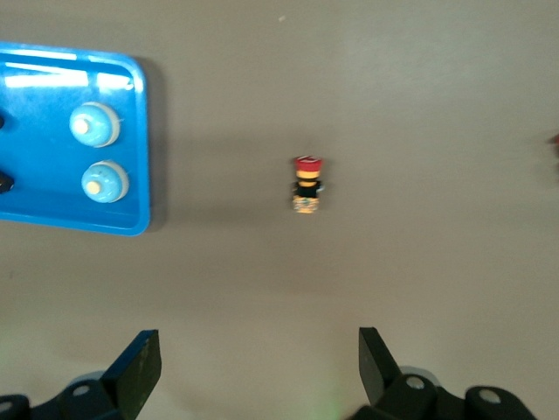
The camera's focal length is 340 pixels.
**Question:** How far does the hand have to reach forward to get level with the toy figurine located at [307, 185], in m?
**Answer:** 0.323 meters

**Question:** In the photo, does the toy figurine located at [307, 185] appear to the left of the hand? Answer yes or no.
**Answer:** no

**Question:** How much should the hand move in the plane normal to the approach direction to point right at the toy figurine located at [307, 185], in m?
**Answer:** 0.050 meters to the right; 0.059 meters up

